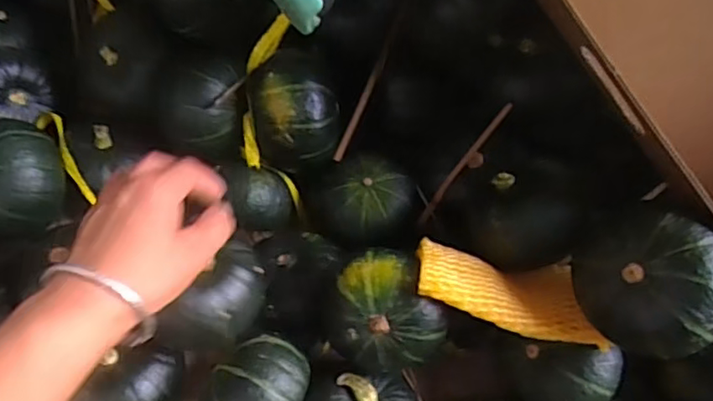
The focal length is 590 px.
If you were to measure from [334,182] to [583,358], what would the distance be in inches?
9.12

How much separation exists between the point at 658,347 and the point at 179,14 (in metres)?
0.404

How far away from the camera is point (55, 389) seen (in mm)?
273

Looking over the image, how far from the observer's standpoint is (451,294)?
1.259 ft

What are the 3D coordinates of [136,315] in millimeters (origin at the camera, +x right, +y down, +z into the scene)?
(-116, 60, 313)

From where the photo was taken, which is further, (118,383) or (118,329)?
(118,383)

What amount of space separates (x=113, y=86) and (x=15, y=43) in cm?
16.3

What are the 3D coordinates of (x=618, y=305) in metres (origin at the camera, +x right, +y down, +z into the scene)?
(0.159, 0.064, 0.361)

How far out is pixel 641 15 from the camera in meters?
0.607

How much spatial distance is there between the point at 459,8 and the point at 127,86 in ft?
0.919

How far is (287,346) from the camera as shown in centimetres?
42.9

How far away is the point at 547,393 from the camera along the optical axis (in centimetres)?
41.6

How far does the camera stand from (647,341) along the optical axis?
0.351m

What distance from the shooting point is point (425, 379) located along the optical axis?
47.3 centimetres

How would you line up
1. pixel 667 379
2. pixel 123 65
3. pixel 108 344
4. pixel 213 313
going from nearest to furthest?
pixel 108 344 → pixel 213 313 → pixel 667 379 → pixel 123 65

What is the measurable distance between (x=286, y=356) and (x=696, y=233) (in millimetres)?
274

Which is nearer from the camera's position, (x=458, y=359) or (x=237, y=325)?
(x=237, y=325)

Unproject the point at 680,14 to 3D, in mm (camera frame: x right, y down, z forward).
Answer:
(315, -180, 577)

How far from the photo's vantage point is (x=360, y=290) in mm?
399

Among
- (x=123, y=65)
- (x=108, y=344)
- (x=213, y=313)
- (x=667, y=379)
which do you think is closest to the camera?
(x=108, y=344)

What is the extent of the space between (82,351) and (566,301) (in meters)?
0.300

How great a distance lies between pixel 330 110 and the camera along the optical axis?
47.9cm

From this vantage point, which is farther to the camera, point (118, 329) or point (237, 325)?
point (237, 325)
